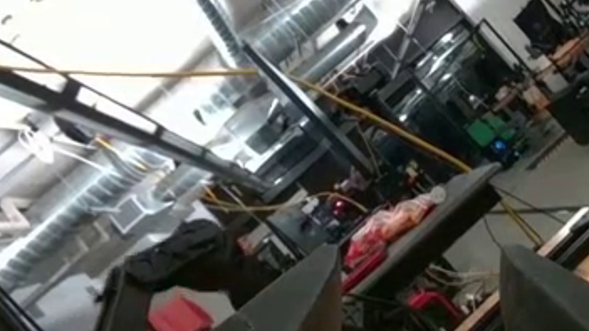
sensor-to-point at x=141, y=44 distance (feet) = 13.0
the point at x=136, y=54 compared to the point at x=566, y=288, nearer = point at x=566, y=288
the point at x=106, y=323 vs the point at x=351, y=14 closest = point at x=106, y=323
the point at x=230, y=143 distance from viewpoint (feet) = 16.0
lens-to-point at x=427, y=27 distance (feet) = 16.4
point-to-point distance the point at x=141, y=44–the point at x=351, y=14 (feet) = 6.4
